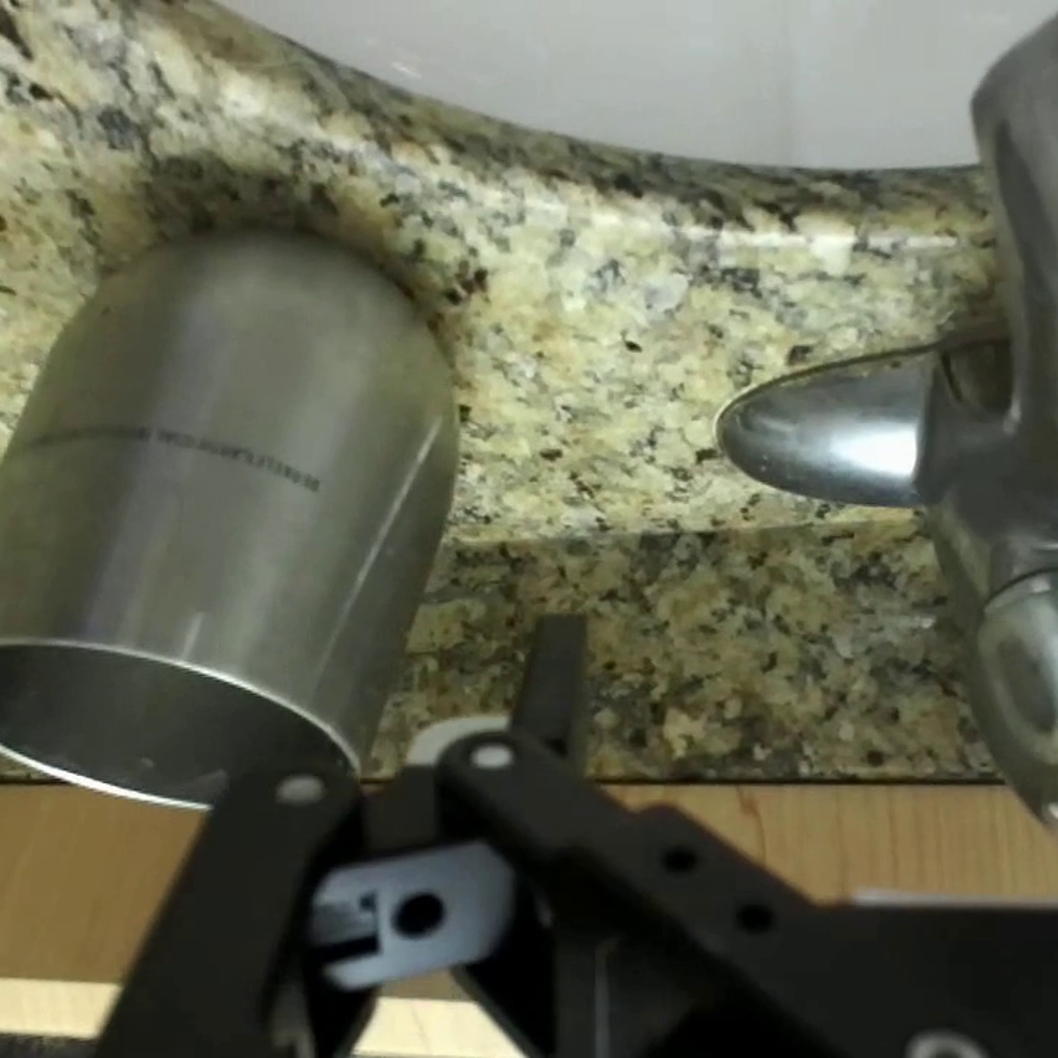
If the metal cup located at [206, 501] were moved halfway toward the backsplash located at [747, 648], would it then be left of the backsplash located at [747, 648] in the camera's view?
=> yes
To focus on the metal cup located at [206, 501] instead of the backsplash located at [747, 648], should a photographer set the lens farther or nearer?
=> nearer
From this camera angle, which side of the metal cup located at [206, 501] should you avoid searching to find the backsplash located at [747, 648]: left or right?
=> left
